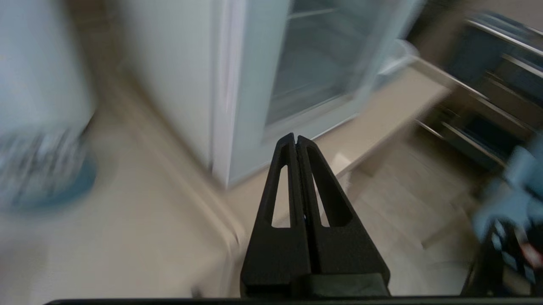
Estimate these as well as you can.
Q: Can you tell me whether pixel (54, 119) or pixel (416, 155) is closer to the camera? Tell me briefly.
A: Out of pixel (54, 119) and pixel (416, 155), closest to the camera is pixel (54, 119).
Q: Check if pixel (52, 163) is closer to camera than pixel (401, 187).
A: yes
Q: How far does pixel (200, 277) lie from the point of view of this shot? Tell me briefly.
A: In camera coordinates, pixel (200, 277) has a depth of 0.370m.
Q: What is the distance between pixel (34, 49) and pixel (54, 119), measured point to point? Tell me briefly.
A: The distance separating pixel (34, 49) and pixel (54, 119) is roughly 0.103m.
